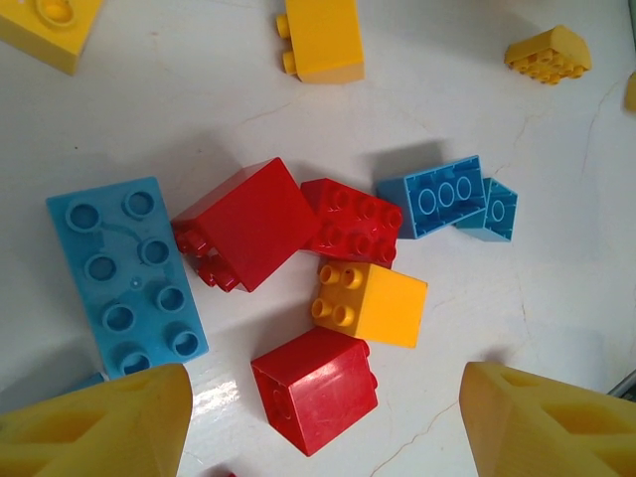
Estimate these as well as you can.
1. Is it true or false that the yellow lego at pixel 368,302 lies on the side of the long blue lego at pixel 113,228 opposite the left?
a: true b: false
a
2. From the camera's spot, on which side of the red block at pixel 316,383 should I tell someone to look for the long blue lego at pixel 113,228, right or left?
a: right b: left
b
